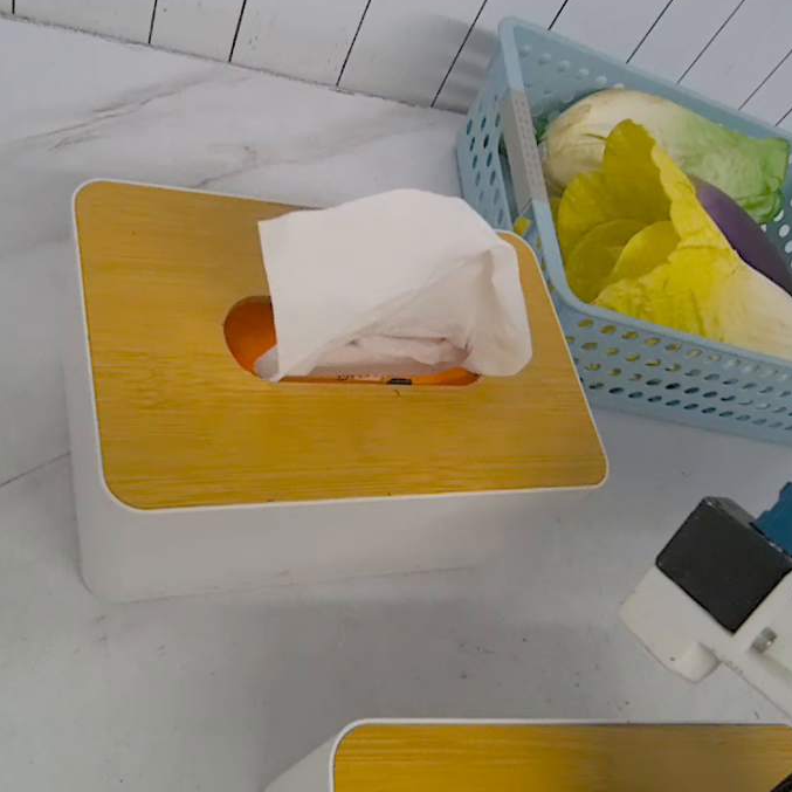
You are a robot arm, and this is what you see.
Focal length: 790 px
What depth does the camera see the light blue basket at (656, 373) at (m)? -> 0.455 m
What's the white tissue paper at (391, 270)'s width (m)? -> 0.068 m
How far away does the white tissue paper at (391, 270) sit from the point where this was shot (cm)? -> 26.0 cm
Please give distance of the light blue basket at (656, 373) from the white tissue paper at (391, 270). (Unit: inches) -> 9.9 in
